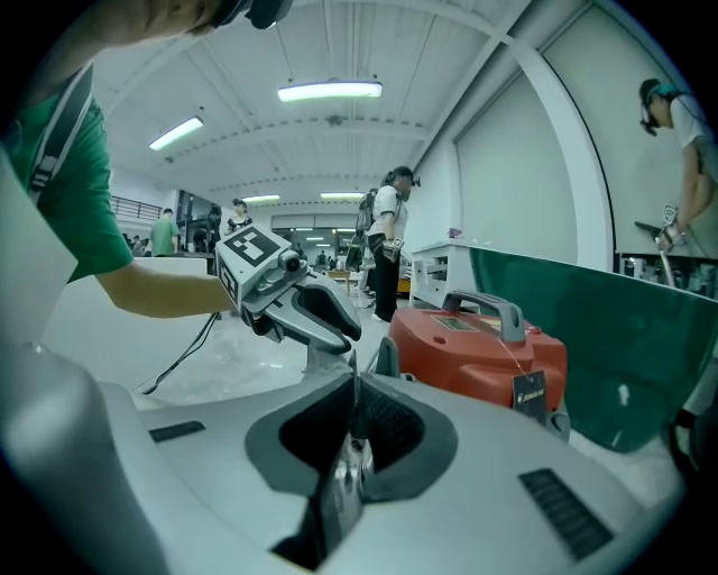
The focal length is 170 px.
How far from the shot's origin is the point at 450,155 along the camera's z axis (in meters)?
1.882

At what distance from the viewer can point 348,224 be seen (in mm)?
4988

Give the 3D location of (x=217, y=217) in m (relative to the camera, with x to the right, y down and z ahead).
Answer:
(-1.382, -0.733, 1.291)

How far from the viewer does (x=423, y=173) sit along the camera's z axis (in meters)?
2.740

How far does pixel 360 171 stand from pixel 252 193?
3.229 metres

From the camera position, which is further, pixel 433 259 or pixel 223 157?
pixel 223 157

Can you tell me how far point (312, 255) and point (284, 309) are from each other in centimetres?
541.4

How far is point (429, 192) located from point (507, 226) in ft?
5.709

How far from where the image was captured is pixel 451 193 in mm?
1962

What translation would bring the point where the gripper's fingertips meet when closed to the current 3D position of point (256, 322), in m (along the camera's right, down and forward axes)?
(-0.123, -0.015, 0.088)

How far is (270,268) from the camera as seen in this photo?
199 mm

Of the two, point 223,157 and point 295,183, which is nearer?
point 223,157

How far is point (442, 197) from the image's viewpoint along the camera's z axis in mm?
2187

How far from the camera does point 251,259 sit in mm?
180

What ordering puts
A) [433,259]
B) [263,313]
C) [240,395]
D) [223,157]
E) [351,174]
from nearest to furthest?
1. [263,313]
2. [240,395]
3. [433,259]
4. [223,157]
5. [351,174]

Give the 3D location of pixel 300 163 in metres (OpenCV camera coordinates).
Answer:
(-1.318, -2.866, 3.136)

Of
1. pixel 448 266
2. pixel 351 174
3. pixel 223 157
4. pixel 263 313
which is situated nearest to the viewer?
pixel 263 313

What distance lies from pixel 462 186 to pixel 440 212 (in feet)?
1.625

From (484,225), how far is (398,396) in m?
2.235

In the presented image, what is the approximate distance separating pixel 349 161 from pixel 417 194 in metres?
1.644

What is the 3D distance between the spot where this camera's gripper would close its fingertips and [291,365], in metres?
0.835

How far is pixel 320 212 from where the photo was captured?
4.907 meters

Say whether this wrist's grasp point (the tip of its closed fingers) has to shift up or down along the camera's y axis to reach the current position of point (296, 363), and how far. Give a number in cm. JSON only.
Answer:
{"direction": "down", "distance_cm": 31.3}

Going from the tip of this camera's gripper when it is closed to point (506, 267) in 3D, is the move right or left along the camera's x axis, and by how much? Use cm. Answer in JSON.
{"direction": "right", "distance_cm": 59.6}

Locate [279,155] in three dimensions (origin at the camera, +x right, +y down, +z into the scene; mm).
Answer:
(-1636, -2819, 2758)

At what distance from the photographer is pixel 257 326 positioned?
0.646ft

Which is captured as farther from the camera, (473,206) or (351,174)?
(351,174)
